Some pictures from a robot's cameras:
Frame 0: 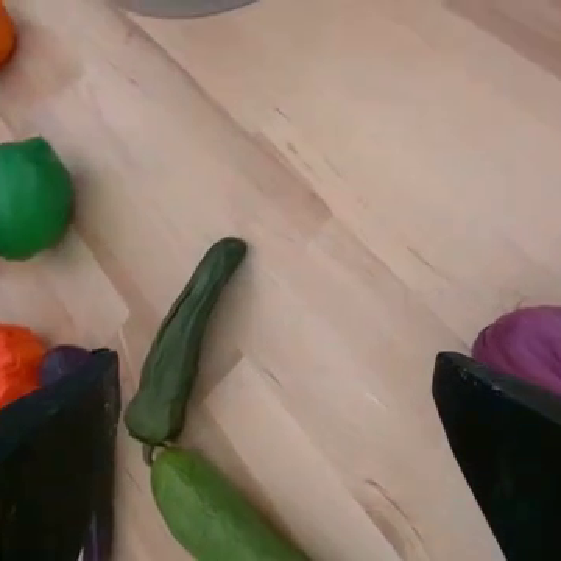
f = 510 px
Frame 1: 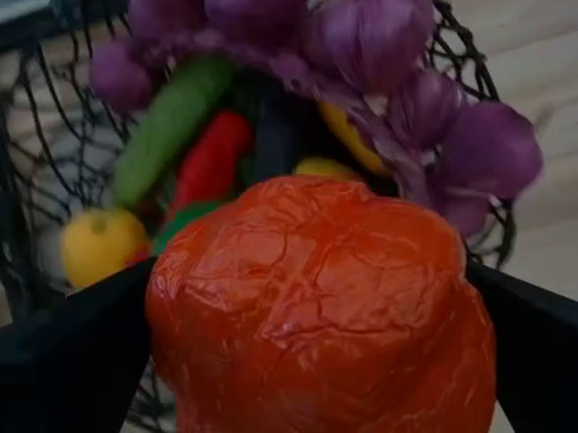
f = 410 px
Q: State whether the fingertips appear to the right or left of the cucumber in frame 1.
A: Right
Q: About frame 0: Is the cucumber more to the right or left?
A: Left
